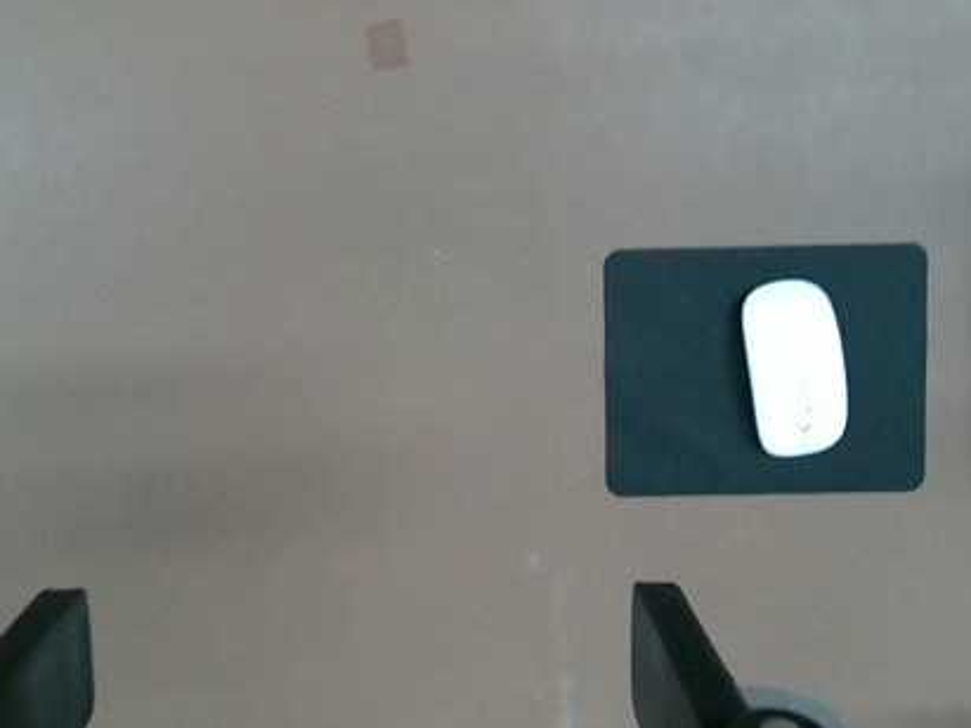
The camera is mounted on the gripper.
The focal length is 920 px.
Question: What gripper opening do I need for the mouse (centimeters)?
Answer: around 6.2 cm

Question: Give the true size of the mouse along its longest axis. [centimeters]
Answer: around 11.1 cm

